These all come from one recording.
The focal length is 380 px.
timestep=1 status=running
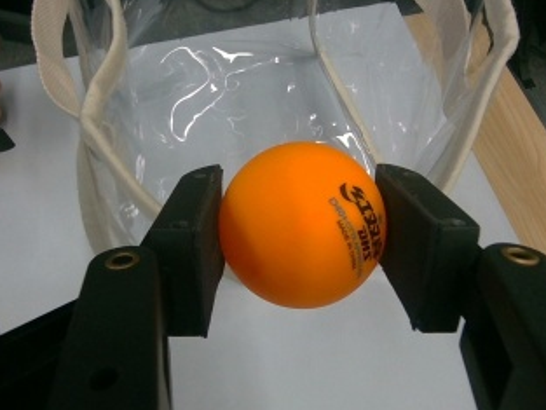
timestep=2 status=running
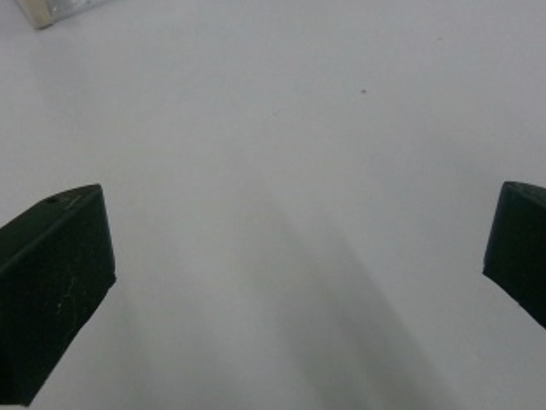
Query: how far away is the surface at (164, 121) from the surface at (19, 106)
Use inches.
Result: 3.2 inches
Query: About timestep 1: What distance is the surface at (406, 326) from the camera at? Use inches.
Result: 11.9 inches
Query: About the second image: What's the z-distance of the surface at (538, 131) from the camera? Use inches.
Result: 7.1 inches
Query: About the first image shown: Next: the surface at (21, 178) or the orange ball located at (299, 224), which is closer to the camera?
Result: the orange ball located at (299, 224)
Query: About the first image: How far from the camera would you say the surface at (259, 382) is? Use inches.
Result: 11.2 inches
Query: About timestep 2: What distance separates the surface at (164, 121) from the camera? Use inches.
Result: 7.5 inches
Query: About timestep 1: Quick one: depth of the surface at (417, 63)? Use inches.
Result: 16.1 inches
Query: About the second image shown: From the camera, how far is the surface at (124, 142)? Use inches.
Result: 7.3 inches
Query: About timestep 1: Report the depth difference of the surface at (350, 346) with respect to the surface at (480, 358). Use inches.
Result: 8.9 inches
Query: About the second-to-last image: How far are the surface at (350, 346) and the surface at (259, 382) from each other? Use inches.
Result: 3.0 inches
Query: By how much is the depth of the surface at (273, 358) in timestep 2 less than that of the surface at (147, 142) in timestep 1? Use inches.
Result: 8.8 inches
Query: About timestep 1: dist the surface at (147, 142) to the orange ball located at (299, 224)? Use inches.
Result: 12.3 inches
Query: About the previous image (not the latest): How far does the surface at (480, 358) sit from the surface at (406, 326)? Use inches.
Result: 9.9 inches
